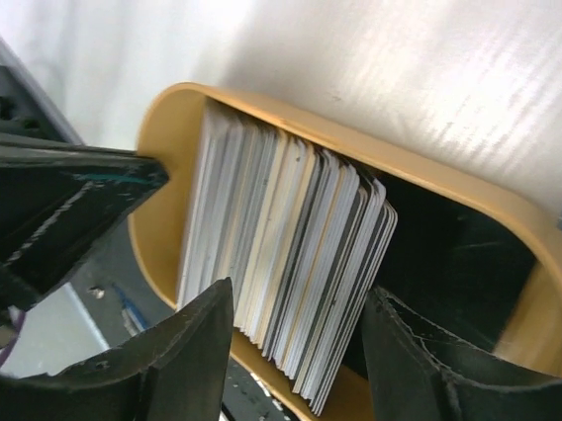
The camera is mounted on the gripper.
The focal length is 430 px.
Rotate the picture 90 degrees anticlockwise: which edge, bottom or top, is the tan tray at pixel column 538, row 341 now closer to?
top
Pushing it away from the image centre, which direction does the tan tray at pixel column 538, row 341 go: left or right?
right
